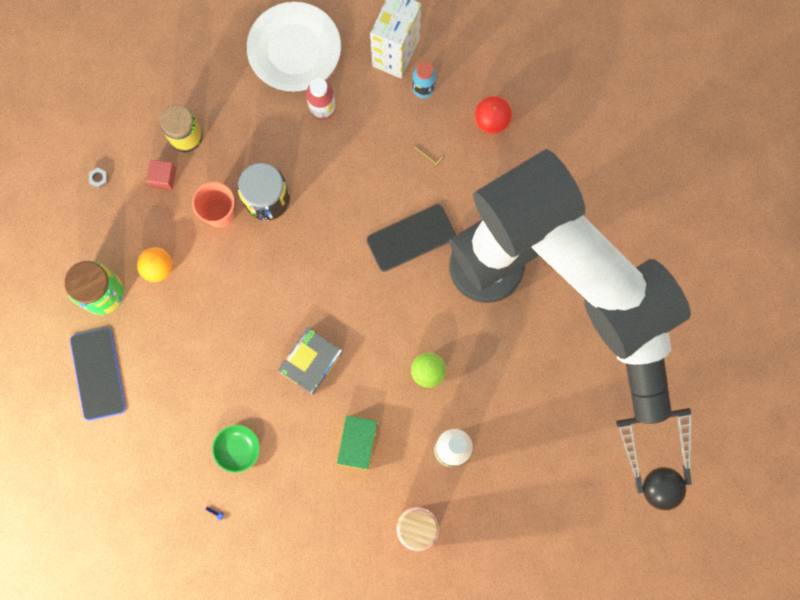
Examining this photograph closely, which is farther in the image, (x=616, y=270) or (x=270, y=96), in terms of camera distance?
(x=270, y=96)

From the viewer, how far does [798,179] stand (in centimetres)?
216.0

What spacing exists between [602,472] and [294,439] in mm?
557

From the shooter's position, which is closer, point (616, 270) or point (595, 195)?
point (616, 270)

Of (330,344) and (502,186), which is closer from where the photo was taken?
(502,186)

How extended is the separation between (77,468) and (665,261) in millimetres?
1135

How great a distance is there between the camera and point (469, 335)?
211.2 centimetres

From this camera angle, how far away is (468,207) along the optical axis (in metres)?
2.151

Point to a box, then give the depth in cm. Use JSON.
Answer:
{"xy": [395, 35], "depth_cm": 203.7}

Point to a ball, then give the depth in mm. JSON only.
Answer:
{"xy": [664, 488], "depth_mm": 1764}

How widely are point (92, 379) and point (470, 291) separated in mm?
703

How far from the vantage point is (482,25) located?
221.0 cm

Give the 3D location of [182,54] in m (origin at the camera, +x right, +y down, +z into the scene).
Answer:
(-0.415, -0.468, 2.201)

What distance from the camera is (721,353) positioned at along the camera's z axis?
2107mm

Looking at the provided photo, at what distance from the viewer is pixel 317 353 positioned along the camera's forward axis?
6.819ft

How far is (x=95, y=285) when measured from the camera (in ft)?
6.591

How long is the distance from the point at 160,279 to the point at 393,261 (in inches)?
16.74

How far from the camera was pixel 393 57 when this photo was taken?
210.3 cm

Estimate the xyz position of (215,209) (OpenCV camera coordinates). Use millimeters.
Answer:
(-343, -168, 2147)
